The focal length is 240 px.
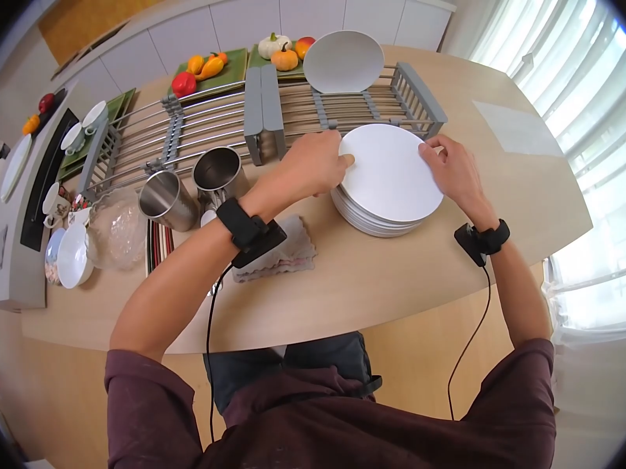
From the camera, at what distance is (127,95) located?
1.597ft

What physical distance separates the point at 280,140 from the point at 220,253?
0.787 feet

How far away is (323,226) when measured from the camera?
1.273 feet

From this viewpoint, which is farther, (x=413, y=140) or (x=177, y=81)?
(x=177, y=81)

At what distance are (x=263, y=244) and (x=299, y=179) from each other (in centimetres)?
8.4

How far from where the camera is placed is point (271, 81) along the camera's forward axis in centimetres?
39.0

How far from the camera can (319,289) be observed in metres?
0.36

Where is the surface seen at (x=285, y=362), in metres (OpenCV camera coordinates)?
(-0.066, 0.300, 0.508)

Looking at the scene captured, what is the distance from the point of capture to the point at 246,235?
8.19 inches

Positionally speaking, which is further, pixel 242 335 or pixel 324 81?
pixel 324 81

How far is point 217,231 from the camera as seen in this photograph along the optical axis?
0.21 m

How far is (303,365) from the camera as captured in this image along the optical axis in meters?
0.48

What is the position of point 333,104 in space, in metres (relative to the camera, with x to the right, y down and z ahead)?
(0.045, -0.288, 0.474)

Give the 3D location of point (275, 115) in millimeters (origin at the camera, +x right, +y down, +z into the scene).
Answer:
(-63, -198, 361)

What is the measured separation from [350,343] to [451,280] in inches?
11.35

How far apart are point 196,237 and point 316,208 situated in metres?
0.22

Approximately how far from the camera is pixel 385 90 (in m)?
0.50

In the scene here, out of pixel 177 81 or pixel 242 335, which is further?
pixel 177 81

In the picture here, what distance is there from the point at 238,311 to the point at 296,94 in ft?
1.52

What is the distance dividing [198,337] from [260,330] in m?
0.12

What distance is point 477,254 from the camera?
0.31 metres
